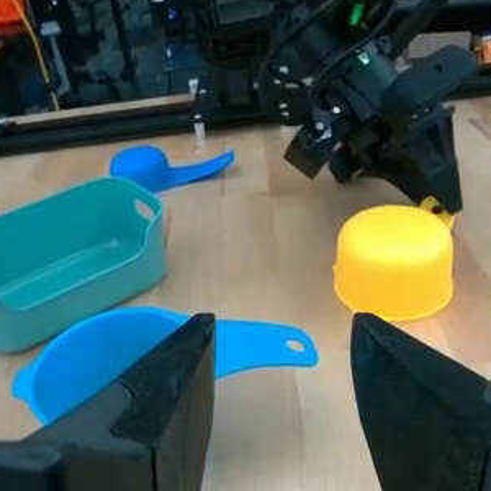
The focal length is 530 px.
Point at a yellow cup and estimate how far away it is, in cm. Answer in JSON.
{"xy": [393, 270], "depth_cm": 34.1}
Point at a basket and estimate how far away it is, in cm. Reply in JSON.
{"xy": [54, 261], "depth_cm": 43.6}
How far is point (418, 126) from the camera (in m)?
0.376
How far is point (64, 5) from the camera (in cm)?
317.9
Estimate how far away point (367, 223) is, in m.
0.358
